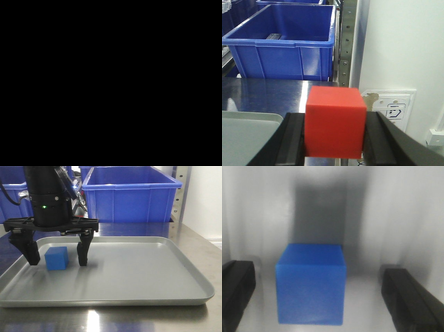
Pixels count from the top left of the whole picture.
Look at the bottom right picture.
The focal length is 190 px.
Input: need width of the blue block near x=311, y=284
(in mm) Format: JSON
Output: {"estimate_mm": 34}
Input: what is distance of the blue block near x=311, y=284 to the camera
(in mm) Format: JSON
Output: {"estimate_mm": 94}
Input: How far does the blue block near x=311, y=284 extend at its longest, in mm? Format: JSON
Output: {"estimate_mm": 47}
